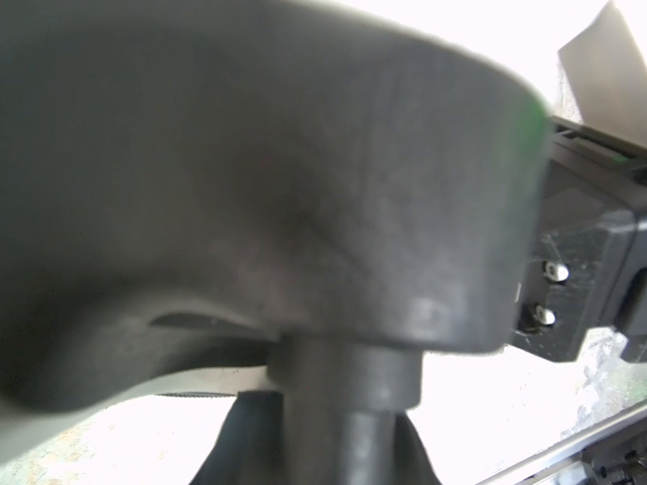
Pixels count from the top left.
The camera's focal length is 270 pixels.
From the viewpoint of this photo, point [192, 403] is 9 in away.
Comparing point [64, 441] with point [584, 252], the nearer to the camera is point [584, 252].
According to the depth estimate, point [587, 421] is 11 in from the camera.
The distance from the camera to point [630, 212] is 3 in.
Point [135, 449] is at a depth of 8 in.
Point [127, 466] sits 8 in from the camera.
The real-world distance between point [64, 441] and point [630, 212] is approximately 14 in.
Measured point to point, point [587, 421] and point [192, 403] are 16 in apart.
